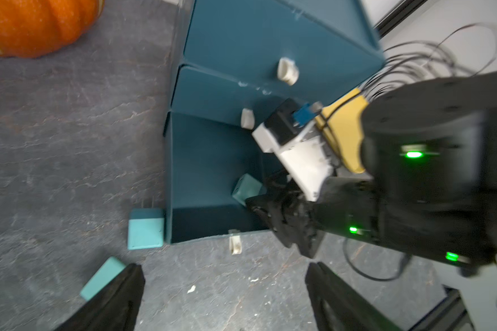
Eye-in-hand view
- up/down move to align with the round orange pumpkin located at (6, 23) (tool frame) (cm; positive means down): -11.9
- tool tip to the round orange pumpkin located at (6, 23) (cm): 29.8
